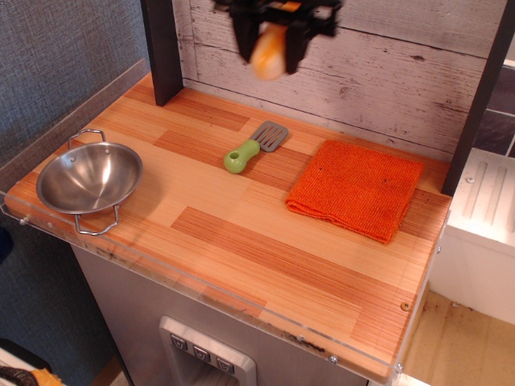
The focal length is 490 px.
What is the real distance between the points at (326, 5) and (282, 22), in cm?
4.0
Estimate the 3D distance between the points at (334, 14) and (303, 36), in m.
0.027
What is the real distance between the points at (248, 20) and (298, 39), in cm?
4.3
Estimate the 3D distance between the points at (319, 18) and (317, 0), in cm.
1.9
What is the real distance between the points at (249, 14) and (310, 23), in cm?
4.8
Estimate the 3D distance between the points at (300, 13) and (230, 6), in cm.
5.8
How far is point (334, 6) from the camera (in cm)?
35.3
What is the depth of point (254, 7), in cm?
38.2
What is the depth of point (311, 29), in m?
0.375
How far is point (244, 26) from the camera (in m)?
0.385
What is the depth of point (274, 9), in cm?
38.1
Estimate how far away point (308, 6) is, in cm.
35.7
